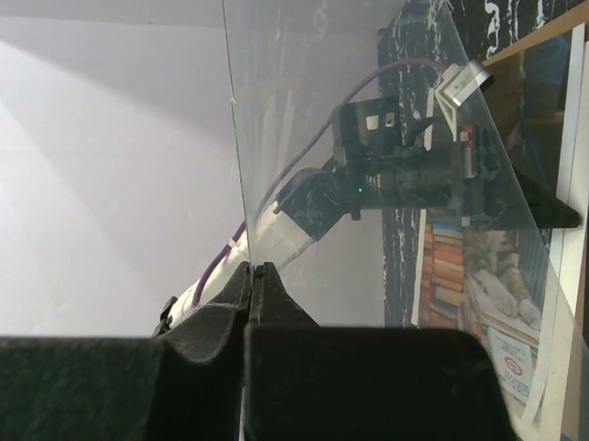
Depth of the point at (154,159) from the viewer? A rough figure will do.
838 millimetres
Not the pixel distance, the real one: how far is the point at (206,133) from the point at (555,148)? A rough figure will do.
650 millimetres
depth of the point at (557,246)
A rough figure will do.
398 millimetres
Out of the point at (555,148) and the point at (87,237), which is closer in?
The point at (555,148)
